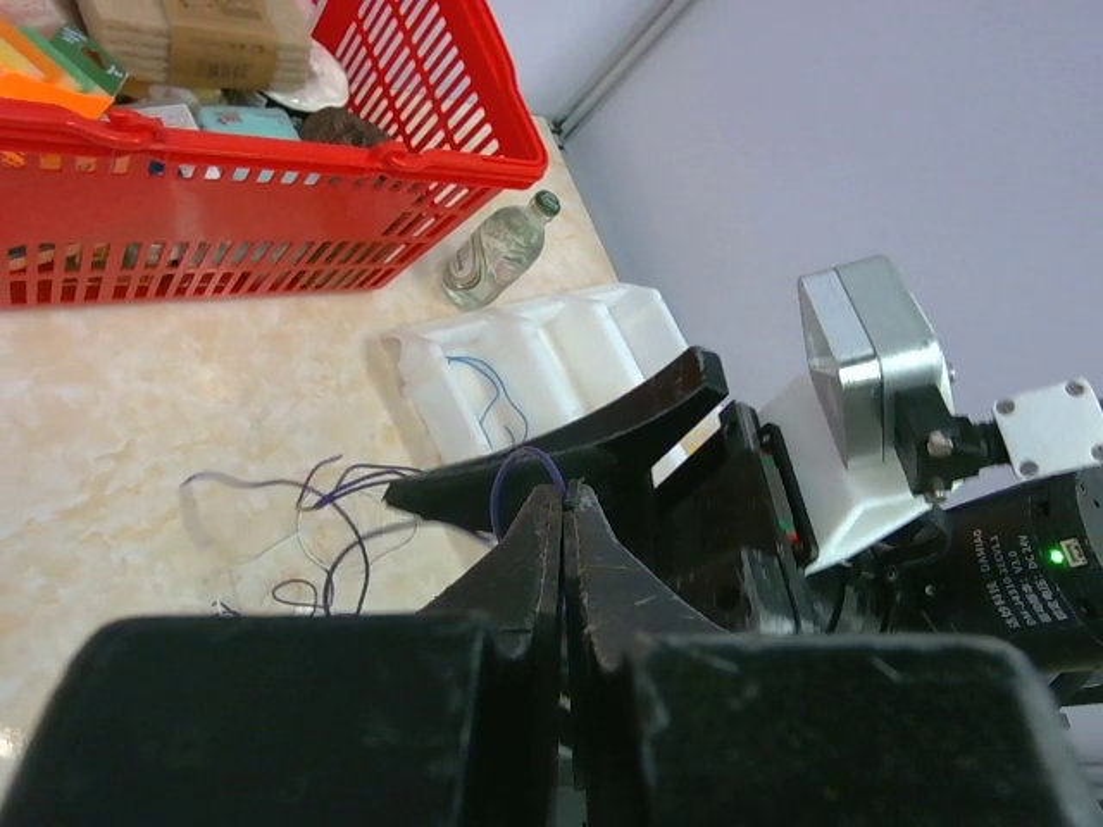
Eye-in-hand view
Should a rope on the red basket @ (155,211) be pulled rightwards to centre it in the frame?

Yes.

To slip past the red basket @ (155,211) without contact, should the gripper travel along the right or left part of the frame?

Right.

